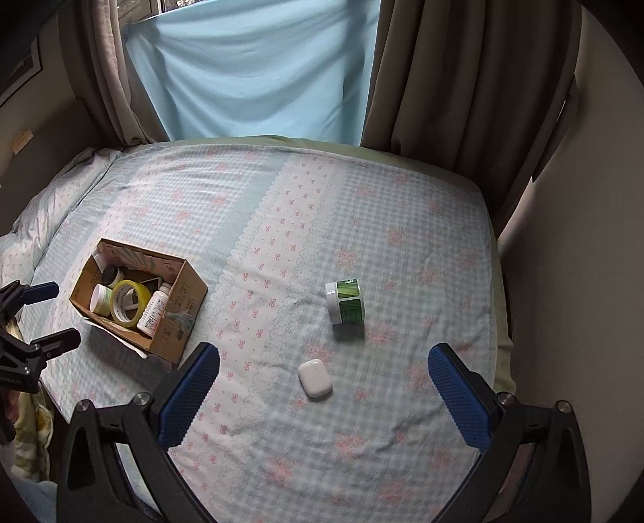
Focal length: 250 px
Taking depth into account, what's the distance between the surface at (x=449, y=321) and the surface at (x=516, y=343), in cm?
34 centimetres
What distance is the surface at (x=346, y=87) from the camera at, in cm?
70 centimetres
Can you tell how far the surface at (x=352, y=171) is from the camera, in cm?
61 centimetres
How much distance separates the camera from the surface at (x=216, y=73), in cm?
71 centimetres
